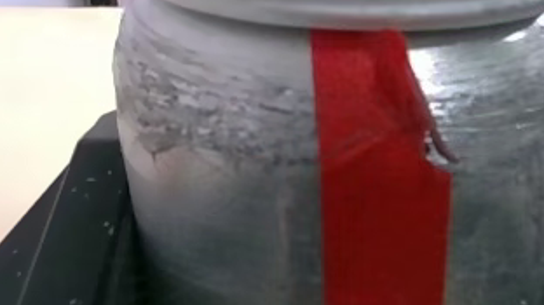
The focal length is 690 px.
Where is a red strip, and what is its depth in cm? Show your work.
Pixel: (387, 197)
Endpoints: (322, 263), (444, 259)
Size in pixels = √((444 - 322)² + (263 - 259)²) = 122 px
Actual size ≈ 1.0 cm
Distance from the camera = focal length · actual size / size in pixels = 690 · 1.0 / 122 = 5.7 cm
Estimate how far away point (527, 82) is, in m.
0.06
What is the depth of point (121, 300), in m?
0.06
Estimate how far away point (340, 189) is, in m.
0.06
